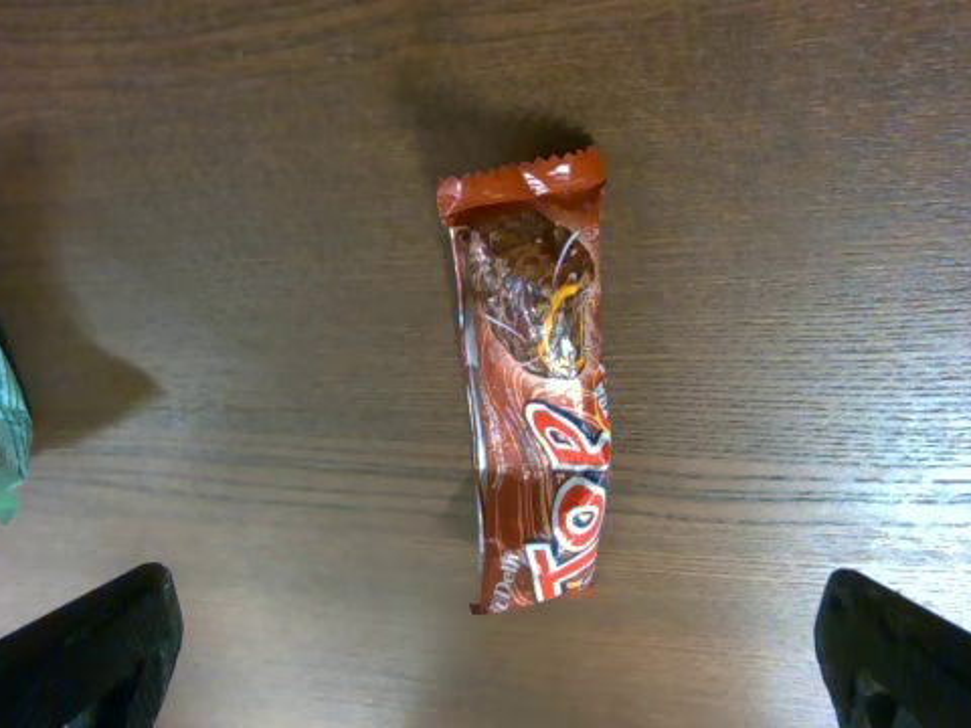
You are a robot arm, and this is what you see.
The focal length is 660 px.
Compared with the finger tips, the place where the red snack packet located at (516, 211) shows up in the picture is higher.
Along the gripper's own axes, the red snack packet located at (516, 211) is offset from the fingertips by 1 centimeter right, 3 centimeters up and 11 centimeters forward.
